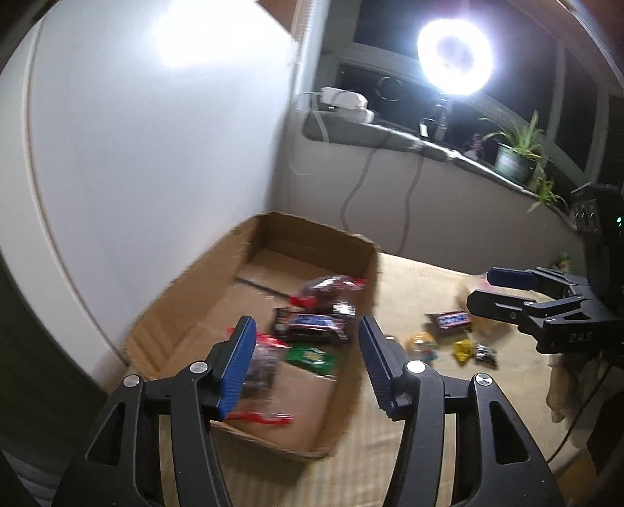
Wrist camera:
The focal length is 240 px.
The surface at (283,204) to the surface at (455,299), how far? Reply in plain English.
~540 mm
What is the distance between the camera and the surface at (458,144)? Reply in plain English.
1089 mm or so.
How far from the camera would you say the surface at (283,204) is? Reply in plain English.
About 709 mm.
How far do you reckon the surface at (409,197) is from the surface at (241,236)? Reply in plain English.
Close to 528 mm.
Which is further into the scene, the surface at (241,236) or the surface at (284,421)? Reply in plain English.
The surface at (241,236) lies farther out.
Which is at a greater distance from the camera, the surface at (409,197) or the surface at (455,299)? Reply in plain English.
It's the surface at (409,197).
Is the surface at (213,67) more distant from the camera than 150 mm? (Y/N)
Y
